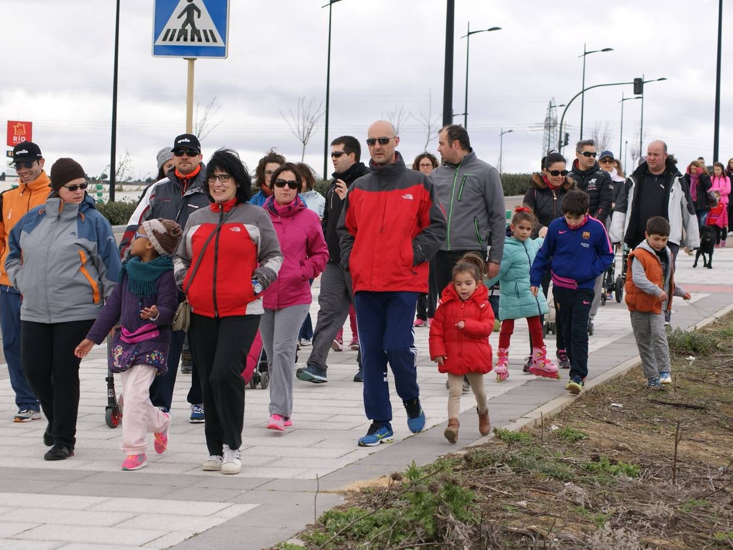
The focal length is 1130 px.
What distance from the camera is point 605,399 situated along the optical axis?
8751 mm

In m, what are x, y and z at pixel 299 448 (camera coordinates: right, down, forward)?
(-0.42, 1.07, 6.96)

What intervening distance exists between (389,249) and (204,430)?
1562 millimetres

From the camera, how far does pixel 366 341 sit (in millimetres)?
7145

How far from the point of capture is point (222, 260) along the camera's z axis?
6.37 meters

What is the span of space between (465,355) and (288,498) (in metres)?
1.90

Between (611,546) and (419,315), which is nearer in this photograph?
(611,546)

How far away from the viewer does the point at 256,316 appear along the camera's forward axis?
21.2 feet

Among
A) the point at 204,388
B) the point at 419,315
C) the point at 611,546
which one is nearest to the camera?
the point at 611,546

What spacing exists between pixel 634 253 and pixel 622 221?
10.7ft

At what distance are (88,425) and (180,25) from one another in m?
3.08

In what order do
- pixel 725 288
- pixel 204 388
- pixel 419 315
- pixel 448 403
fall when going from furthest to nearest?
1. pixel 725 288
2. pixel 419 315
3. pixel 448 403
4. pixel 204 388

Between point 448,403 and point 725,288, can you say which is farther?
point 725,288

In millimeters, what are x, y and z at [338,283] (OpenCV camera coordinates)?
(-240, 70, 9548)

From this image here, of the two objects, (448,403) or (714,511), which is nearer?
(714,511)

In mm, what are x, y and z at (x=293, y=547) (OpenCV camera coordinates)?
(-296, 1103, 4587)

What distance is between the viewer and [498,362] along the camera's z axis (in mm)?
9504

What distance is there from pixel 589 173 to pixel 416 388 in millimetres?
6303

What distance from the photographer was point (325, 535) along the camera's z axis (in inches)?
189

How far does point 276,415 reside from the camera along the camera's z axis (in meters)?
7.51

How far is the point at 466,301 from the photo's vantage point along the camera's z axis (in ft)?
23.4

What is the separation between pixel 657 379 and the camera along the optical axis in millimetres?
9249

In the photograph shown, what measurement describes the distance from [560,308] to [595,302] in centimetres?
323
